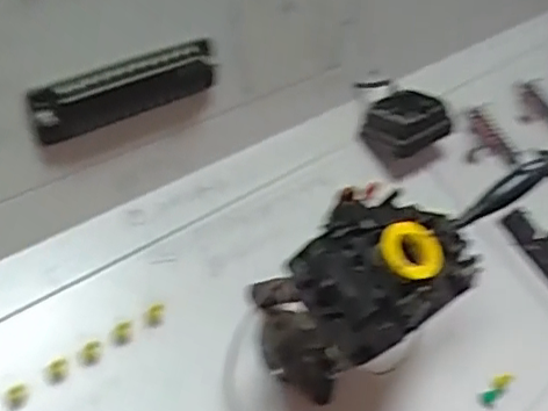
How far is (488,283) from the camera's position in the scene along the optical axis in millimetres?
776

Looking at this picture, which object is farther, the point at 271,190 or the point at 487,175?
the point at 487,175

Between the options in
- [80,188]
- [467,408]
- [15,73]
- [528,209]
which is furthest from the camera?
[528,209]

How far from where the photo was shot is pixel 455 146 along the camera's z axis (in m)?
0.871

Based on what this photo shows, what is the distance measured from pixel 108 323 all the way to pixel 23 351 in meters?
0.072

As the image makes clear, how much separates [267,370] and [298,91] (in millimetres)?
354

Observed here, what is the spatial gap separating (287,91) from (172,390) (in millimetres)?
396

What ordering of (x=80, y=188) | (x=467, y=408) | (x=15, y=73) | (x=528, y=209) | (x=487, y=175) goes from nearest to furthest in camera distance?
(x=15, y=73) < (x=80, y=188) < (x=467, y=408) < (x=528, y=209) < (x=487, y=175)

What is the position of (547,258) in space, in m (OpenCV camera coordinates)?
(0.349, 0.067, 0.853)

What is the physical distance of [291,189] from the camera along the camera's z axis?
2.522ft

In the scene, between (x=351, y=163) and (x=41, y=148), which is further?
(x=351, y=163)

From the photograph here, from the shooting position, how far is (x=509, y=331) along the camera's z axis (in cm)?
76.2

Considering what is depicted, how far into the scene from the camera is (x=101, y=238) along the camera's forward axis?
0.634 m

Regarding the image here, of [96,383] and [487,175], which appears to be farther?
[487,175]

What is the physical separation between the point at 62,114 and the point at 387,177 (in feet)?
1.439

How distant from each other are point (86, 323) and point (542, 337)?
1.686ft

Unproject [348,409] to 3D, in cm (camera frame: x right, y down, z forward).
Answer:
(7.0, 19.0, 62.8)

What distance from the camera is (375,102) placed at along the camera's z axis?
2.774 ft

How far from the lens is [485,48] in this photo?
40.23 inches

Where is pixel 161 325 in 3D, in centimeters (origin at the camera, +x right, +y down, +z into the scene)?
(-10.1, 10.8, 60.7)

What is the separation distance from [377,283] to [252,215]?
27.2 cm

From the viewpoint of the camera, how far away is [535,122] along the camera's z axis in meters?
1.003

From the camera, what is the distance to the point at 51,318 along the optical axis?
0.578m
